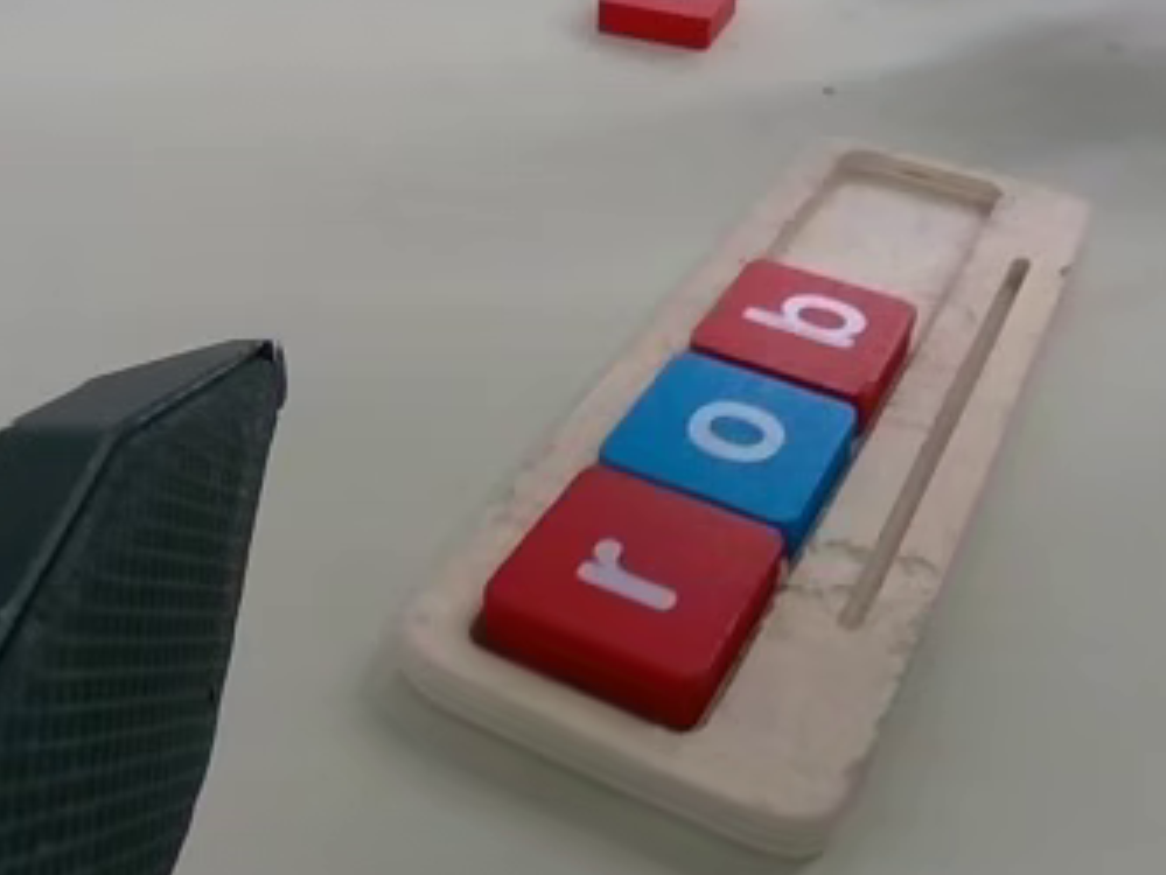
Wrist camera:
Which half of the frame is the worse place to drop a tool that must not touch the wooden tray seen at x=978, y=250, left or right? Answer: right
Sliding the wooden tray seen at x=978, y=250 straight sideways out of the frame, which way is the longer trip, left or right? Answer: left
